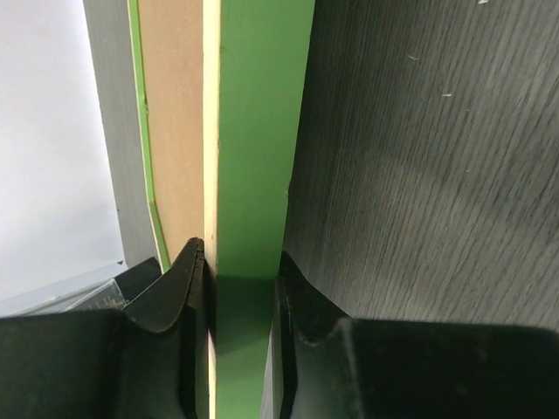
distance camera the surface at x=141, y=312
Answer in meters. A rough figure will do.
About 0.08 meters from the camera.
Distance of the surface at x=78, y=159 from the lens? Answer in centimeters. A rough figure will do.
Somewhere near 61 centimeters.
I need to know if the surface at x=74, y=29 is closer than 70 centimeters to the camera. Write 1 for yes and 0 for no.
1
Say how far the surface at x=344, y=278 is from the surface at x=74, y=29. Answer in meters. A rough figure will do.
Estimated: 0.53 meters.
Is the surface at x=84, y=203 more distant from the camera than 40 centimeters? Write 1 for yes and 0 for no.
1
